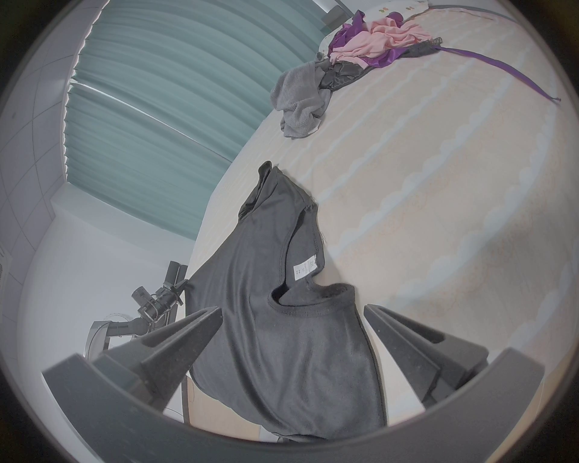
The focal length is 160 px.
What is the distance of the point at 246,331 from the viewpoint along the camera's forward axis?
0.212 m

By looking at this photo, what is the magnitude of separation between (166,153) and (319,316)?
2.036 meters

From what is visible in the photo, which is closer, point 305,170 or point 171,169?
point 305,170

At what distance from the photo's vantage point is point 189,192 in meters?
1.753

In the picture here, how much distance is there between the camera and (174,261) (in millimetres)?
2044

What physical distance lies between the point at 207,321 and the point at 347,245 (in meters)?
0.138

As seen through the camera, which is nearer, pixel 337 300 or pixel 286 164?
pixel 337 300

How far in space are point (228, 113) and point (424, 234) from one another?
1.676m

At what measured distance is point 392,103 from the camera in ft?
0.540

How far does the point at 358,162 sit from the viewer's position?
7.18 inches

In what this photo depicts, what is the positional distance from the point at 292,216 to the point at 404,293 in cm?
17.4

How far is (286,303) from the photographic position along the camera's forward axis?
0.559 ft

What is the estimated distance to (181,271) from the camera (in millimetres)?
2061

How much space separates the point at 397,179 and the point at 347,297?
0.126 metres

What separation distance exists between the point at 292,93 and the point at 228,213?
0.439 m

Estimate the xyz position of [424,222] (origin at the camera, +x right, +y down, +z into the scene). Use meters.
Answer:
(0.111, -0.008, 0.103)

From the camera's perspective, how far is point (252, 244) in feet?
0.995

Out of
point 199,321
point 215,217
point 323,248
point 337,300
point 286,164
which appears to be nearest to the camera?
point 199,321

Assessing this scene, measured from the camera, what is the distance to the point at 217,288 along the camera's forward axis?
0.362m

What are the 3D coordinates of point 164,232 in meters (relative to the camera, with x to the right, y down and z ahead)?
(-2.025, 0.011, 2.119)

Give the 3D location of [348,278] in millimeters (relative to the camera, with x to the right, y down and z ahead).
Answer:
(56, 45, 139)

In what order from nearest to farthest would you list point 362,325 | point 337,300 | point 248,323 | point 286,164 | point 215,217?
point 362,325
point 337,300
point 248,323
point 286,164
point 215,217
